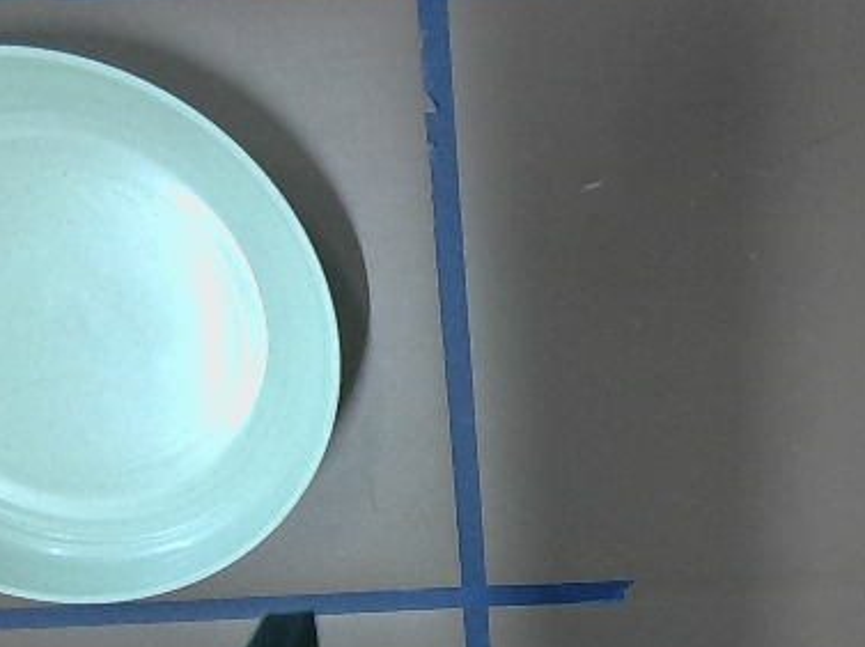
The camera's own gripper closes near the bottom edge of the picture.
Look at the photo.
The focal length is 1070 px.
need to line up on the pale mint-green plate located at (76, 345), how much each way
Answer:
19.0 cm left and 0.3 cm up.
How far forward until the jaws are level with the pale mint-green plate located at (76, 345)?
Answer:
22.5 cm ahead.
